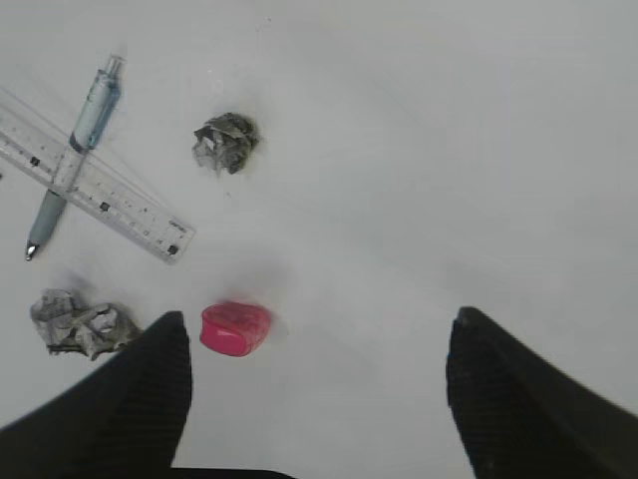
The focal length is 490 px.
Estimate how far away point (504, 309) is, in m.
0.292
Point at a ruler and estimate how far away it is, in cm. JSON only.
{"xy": [120, 204], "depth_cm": 31.5}
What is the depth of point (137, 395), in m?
0.088
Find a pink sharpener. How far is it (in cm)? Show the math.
Location: (236, 328)
Endpoints: (202, 325), (268, 333)
Apparent size = √((268 − 202)² + (333 − 325)²) = 66 px
True size ≈ 4.2 cm
Depth = focal length × true size / apparent size = 490 × 4.2 / 66 = 31.2 cm
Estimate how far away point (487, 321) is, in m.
0.108
